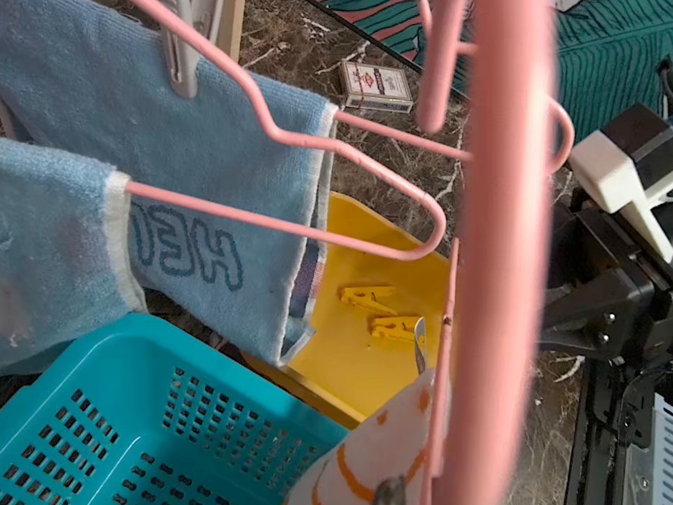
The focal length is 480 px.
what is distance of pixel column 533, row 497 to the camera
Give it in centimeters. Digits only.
41.7

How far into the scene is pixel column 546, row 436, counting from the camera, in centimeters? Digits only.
44.7

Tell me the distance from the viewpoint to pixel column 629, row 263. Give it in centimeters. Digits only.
26.2

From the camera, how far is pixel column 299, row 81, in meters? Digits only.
0.594

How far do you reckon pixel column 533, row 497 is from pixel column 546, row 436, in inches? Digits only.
2.2

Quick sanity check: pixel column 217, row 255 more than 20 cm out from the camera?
Yes

